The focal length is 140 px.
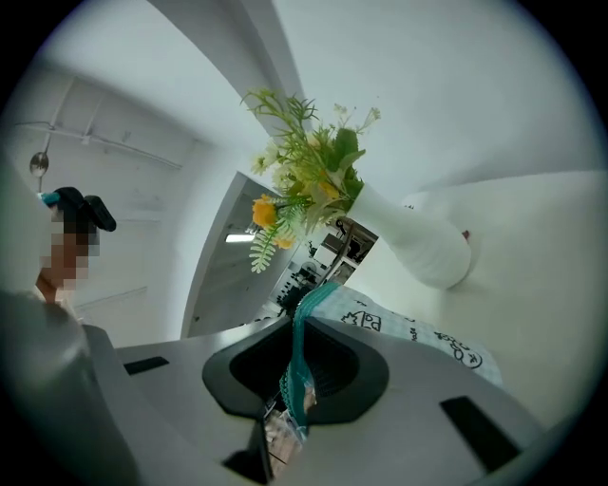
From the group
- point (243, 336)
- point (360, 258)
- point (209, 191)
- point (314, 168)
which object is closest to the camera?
point (243, 336)

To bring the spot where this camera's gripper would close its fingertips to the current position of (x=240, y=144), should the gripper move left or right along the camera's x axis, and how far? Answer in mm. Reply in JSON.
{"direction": "left", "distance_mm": 476}

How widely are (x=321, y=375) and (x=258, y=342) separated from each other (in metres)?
0.05

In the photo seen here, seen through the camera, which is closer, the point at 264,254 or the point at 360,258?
the point at 264,254

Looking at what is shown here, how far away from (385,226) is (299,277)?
4548mm

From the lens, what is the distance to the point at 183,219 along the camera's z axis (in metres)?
1.53

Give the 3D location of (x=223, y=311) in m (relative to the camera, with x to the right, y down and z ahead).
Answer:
(-2.467, 2.080, 4.009)

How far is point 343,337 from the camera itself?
69 mm

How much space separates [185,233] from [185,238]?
0.241 ft

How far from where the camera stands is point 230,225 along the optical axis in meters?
2.96

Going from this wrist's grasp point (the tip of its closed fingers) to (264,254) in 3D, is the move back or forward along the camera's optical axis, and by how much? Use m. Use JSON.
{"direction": "forward", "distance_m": 0.039}

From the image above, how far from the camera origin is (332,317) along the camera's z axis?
100 millimetres

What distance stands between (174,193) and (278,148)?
2.33 m

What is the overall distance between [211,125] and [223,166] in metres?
0.67

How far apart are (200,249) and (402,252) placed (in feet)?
6.21

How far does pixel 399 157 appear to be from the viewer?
1.533ft

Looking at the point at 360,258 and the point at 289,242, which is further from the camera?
the point at 360,258

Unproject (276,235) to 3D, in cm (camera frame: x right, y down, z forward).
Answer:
(-2.7, -1.2, 15.6)

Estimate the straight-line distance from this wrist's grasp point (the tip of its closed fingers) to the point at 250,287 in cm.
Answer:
538.3

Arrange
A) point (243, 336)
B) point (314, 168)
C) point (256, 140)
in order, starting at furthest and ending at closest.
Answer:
point (256, 140) > point (314, 168) > point (243, 336)

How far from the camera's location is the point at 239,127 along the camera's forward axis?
0.64m

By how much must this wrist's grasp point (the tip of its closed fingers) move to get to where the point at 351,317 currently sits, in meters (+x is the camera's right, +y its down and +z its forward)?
(0.045, 0.002, -0.005)

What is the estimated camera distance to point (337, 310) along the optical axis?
0.10 m

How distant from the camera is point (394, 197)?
0.81 m

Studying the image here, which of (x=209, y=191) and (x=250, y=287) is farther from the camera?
(x=250, y=287)

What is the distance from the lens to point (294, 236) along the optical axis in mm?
162

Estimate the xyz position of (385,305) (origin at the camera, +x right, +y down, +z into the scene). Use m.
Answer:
(0.210, 0.148, 0.316)
